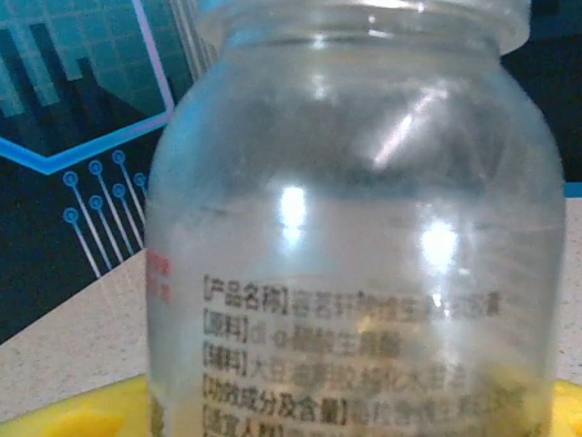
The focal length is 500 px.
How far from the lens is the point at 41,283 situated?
579 millimetres

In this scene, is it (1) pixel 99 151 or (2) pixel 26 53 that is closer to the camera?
(2) pixel 26 53

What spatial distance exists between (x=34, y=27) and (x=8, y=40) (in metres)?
0.034

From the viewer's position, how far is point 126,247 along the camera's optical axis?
674 mm

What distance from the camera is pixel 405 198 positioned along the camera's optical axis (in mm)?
48

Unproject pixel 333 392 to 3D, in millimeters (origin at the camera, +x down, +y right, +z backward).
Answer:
(17, 4, -48)

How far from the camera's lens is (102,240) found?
64.4 centimetres

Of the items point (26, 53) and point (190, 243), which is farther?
point (26, 53)

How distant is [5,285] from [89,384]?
180mm

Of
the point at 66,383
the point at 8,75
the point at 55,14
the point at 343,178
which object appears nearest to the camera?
the point at 343,178

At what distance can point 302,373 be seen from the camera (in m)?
0.049

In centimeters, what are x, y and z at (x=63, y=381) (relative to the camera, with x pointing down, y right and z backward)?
(14.1, -19.6, -45.3)

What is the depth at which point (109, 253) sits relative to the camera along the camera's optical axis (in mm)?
652

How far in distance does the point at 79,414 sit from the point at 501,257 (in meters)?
0.062

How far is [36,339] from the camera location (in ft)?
1.749

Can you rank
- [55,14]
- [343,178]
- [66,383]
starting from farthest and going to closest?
[55,14] → [66,383] → [343,178]

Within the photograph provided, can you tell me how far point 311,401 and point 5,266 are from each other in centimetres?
58.1

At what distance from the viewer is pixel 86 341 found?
0.508m

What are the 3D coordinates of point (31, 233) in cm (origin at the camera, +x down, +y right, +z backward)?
(1.6, -28.1, -57.0)

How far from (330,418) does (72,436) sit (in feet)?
0.142

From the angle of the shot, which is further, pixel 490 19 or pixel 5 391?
pixel 5 391

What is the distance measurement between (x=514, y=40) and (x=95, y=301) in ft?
1.936

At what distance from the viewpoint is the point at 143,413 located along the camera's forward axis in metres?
0.073
